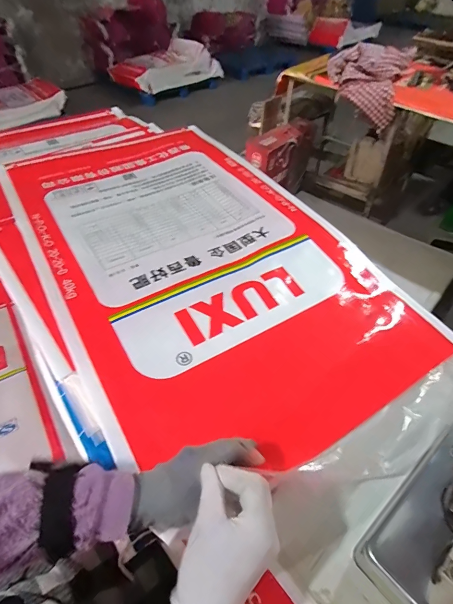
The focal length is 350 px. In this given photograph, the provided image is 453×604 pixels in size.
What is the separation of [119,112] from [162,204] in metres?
0.544

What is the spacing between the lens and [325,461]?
0.432 m

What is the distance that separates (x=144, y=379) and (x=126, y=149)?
27.37 inches

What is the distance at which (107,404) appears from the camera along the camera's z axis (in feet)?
1.537

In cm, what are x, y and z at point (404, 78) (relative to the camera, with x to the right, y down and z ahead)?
(70.7, -88.6, 138.2)

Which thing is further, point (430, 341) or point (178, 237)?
point (178, 237)

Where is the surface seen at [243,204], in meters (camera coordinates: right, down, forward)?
(0.038, -0.216, 0.768)

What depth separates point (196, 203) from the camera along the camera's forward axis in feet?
2.543

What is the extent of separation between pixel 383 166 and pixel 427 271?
1.612 ft

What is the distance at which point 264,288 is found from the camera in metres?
0.612

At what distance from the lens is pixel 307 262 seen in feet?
2.178

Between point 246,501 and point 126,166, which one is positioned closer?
point 246,501

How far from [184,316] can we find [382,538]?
1.240 feet

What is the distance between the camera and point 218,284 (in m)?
0.610

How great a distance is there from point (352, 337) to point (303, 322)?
86 millimetres

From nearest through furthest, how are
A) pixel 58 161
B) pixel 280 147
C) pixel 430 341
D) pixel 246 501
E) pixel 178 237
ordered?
pixel 246 501, pixel 430 341, pixel 178 237, pixel 58 161, pixel 280 147

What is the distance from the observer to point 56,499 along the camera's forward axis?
0.300 metres

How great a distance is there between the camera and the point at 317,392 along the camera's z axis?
20.63 inches

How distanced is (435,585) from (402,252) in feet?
4.369

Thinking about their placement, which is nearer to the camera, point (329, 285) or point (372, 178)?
point (329, 285)

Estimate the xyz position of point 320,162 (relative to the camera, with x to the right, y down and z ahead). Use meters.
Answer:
(0.563, -0.837, 2.086)

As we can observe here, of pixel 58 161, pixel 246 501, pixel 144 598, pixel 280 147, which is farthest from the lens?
pixel 280 147

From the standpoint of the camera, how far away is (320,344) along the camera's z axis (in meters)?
0.572
